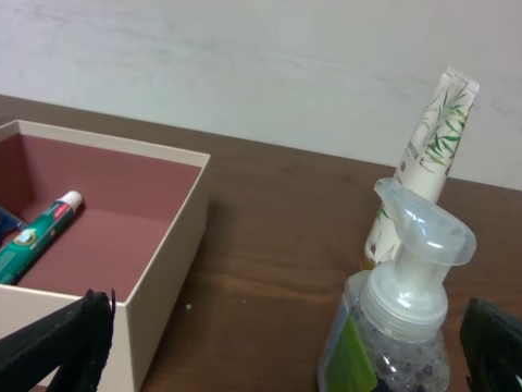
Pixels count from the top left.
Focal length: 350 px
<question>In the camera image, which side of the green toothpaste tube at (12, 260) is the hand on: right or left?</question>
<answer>Right.</answer>
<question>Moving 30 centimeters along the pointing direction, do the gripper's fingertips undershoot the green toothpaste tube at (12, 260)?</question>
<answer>No.</answer>
